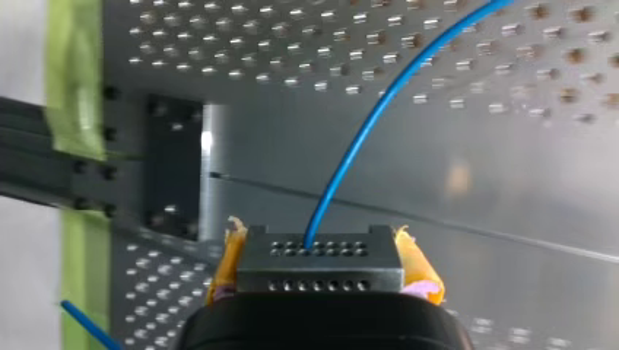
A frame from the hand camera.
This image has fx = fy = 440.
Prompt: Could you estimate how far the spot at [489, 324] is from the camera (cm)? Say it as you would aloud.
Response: twenty-six centimetres

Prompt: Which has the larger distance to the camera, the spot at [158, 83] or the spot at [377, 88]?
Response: the spot at [158, 83]

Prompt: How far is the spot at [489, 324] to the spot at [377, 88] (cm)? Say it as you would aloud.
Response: fifteen centimetres

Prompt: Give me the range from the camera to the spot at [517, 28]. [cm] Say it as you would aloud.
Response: twenty-three centimetres

